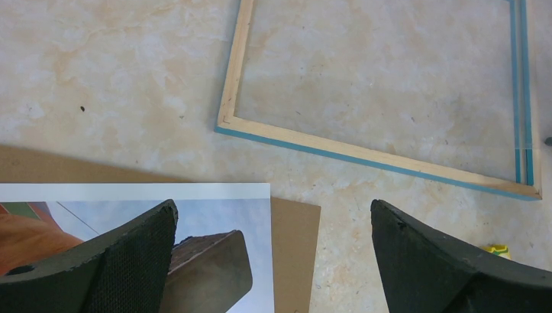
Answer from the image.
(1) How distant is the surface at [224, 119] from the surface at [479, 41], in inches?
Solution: Somewhere around 16.1 inches.
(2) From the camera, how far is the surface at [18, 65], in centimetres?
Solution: The surface at [18, 65] sits about 31.0 centimetres away.
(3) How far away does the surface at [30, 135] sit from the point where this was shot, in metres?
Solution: The depth is 0.300 metres.
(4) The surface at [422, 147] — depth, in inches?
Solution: Close to 16.6 inches.
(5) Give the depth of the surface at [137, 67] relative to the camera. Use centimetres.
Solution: I'd say 34.1 centimetres.
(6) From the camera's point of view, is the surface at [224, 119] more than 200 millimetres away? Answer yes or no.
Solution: Yes
